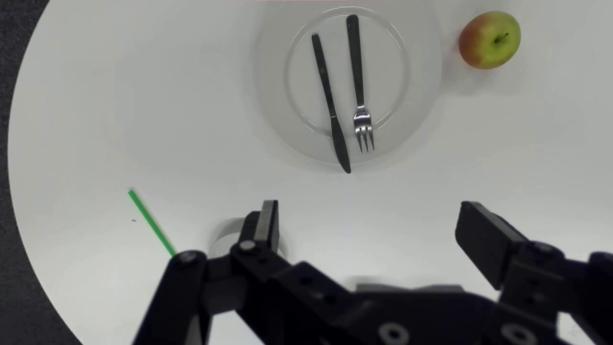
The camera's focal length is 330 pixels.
> Which one is less deep in the scene, pixel [120, 285] or the plate at pixel [271, 81]? Use a full sentence.
Weighing pixel [120, 285] against the plate at pixel [271, 81] for camera distance, the nearer is the plate at pixel [271, 81].
> From the camera's point of view, is pixel [239, 108] or the saucer at pixel [221, 242] farther away? Use a full sentence.
Of the saucer at pixel [221, 242] and pixel [239, 108], the more remote from the camera is the saucer at pixel [221, 242].
> Depth-wise, pixel [49, 49] or pixel [40, 233]: which comes first? Use a full sentence.
Of pixel [40, 233] and pixel [49, 49], the one nearer the lens is pixel [49, 49].
> Identify whichever of pixel [118, 155] and pixel [531, 78] lies farther from the camera. Use a full sentence.
Of the pair pixel [118, 155] and pixel [531, 78], the one farther out is pixel [118, 155].
> the depth at the knife at pixel [328, 91]? Use a full sentence.
The z-distance from the camera to the knife at pixel [328, 91] is 47.2 cm.
